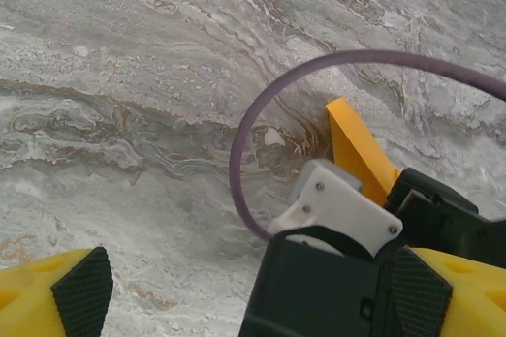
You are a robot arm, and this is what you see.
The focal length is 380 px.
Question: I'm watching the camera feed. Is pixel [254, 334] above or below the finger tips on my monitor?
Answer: In the photo, pixel [254, 334] is below the finger tips.

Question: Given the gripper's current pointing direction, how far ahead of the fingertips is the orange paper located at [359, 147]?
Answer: The orange paper located at [359, 147]: 9.1 in.

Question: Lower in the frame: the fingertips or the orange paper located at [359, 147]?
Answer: In the frame, the fingertips appear lower than the orange paper located at [359, 147].

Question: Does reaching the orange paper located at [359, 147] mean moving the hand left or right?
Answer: Right, judging by the image.

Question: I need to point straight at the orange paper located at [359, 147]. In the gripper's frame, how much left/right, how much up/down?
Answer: Go 3.8 in right and 3.6 in down.

